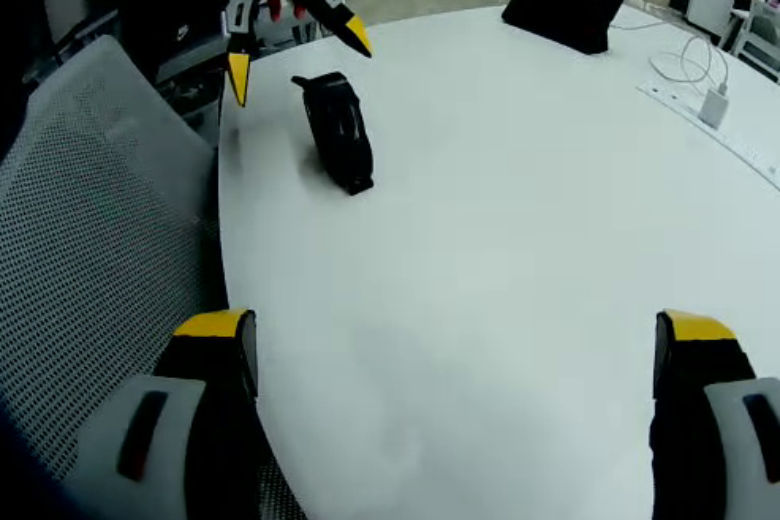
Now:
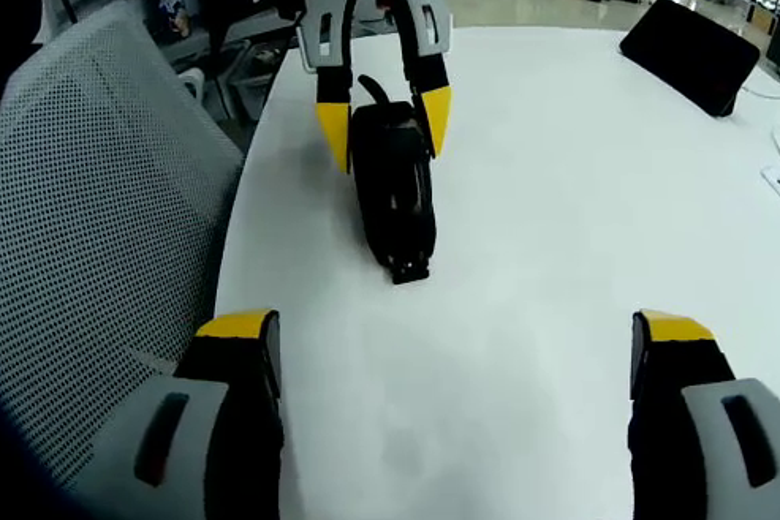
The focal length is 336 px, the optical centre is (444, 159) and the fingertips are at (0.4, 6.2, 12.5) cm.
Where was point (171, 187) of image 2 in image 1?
[157, 197]
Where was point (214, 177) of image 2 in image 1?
[196, 177]
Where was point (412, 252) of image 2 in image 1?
[358, 170]
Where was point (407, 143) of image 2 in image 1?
[342, 90]
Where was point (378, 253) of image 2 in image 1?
[334, 175]
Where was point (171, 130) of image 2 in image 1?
[154, 145]
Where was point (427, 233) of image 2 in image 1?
[367, 154]
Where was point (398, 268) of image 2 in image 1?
[351, 185]
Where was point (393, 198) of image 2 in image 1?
[340, 124]
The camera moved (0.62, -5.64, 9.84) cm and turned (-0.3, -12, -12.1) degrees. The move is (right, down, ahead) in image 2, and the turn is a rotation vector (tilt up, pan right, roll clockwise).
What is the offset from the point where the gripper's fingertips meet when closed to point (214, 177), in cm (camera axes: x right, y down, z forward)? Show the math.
Match in image 1: (196, 177)
Lens distortion: too large to triangulate
Estimated depth ~ 25.2 cm
Right of the camera ~ -20.8 cm
Down from the camera ~ 1.7 cm
Offset = (right, down, depth) - fingertips = (-20.8, 1.7, 25.2) - (0.4, 6.2, 12.5) = (-21.2, -4.5, 12.7) cm
Between the fingers? no
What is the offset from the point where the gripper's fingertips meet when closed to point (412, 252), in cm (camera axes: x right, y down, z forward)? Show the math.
Match in image 1: (358, 170)
Lens distortion: small
Without the rotation = (358, 170) rotated by (0.3, 12, 12.1) degrees = (429, 158)
Disparity in y = 158 - 252 = -94 px
Pixels from centre = 158 - 159 = -1 px
Depth = (focal length * move down - pixels from centre * move ahead) / disparity = (336 * (-5.64) - (-1) * 9.84) / (-94) = (-1895.04 - (-9.84)) / (-94) = -1885.2 / (-94) = 20.1 cm
Right of the camera ~ -2.0 cm
Down from the camera ~ 5.7 cm
Offset = (right, down, depth) - fingertips = (-2.0, 5.7, 20.1) - (0.4, 6.2, 12.5) = (-2.4, -0.5, 7.6) cm
Between the fingers? no
